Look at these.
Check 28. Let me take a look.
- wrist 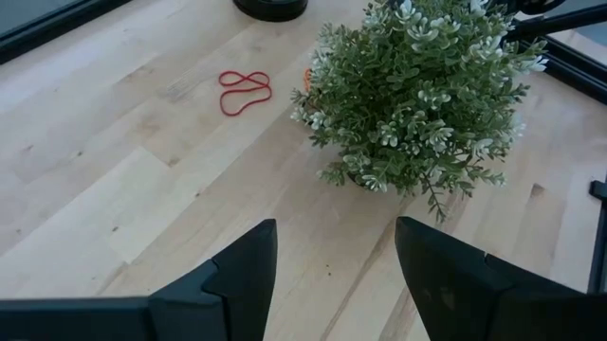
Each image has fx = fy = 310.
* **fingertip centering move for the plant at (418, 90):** Right: 6.5 cm and up: 3.8 cm
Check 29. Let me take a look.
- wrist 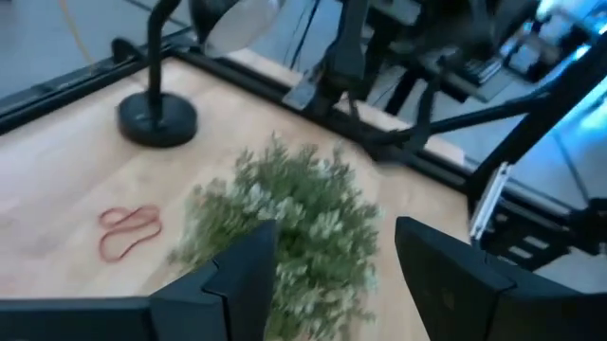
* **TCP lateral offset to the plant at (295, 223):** Left: 1.8 cm
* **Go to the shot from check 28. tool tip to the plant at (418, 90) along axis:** 11.7 cm
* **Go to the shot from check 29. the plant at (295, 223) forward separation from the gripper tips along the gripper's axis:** 9.6 cm
